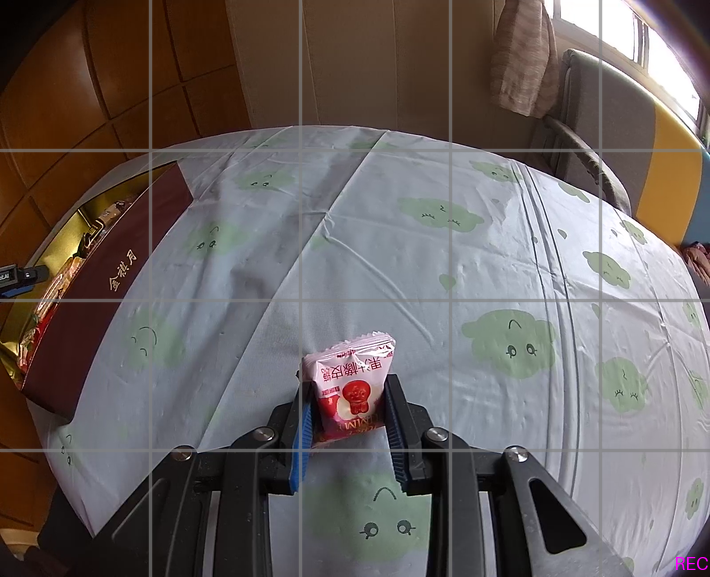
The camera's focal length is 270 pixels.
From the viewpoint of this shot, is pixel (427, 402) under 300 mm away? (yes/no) yes
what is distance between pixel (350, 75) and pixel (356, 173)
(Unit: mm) approx. 1083 mm
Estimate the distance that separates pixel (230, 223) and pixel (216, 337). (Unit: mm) approx. 114 mm
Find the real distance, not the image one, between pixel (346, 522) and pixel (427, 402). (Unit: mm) approx. 69 mm
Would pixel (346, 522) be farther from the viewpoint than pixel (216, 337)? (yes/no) no
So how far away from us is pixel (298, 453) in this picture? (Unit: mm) approx. 74 mm
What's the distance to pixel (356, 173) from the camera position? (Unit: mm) approx. 245 mm
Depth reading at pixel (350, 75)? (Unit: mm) approx. 862 mm
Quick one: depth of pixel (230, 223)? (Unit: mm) approx. 214 mm
